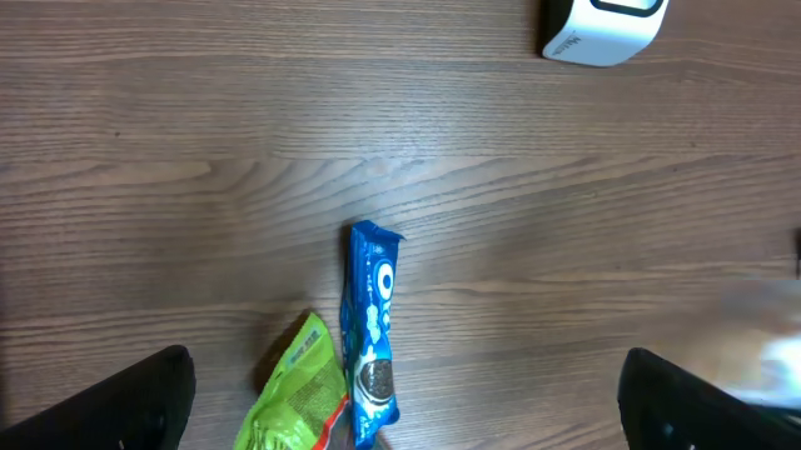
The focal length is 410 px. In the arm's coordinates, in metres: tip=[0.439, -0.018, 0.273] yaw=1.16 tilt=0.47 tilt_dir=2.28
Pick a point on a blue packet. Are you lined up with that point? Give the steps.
Blue packet: pixel (373, 241)
Going straight down, the gripper lands at: (333, 251)
Offset right in the image: about 0.031 m
Offset up in the image: about 0.012 m
Image right, in the arm's axes = (cos(yaw), sin(yaw)) = (cos(1.16), sin(1.16)) = (0.399, 0.917)
Image up, in the arm's axes = (-sin(yaw), cos(yaw)) = (-0.917, 0.399)
Move = offset right * image right + offset up * image up = 0.031 * (0.399, 0.917) + 0.012 * (-0.917, 0.399) = (0.001, 0.033) m
Target = tip + move = (0.439, -0.018) + (0.001, 0.033) = (0.440, 0.015) m
Distance to move = sqrt(0.001^2 + 0.033^2) = 0.033 m
Lined up (within 0.02 m)? 0.033 >= 0.02, so no
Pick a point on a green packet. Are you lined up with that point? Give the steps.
Green packet: pixel (295, 420)
Going straight down, the gripper lands at: (333, 251)
Offset right in the image: about -0.031 m
Offset up in the image: about -0.118 m
Image right, in the arm's axes = (cos(yaw), sin(yaw)) = (cos(1.16), sin(1.16)) = (0.399, 0.917)
Image up, in the arm's axes = (-sin(yaw), cos(yaw)) = (-0.917, 0.399)
Move = offset right * image right + offset up * image up = -0.031 * (0.399, 0.917) + (-0.118) * (-0.917, 0.399) = (0.096, -0.076) m
Target = tip + move = (0.439, -0.018) + (0.096, -0.076) = (0.535, -0.094) m
Distance to move = sqrt(0.096^2 + (-0.076)^2) = 0.122 m
Lined up (within 0.02 m)? 0.122 >= 0.02, so no
